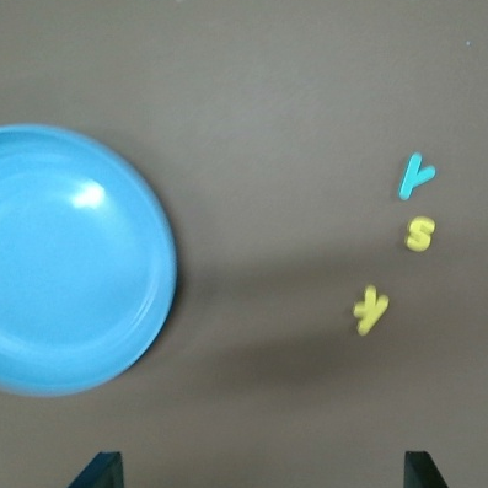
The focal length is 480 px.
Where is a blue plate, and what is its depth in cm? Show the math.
Pixel: (38, 258)
Edges: (36, 125), (36, 393)
Span in pixels = 393 - 125 = 268 px
Real span ≈ 20.2 cm
Depth = focal length × real span / span in pixels = 480 × 20.2 / 268 = 36.2 cm
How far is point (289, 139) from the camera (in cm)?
36.4
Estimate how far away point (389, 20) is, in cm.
35.1
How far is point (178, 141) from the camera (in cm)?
35.9
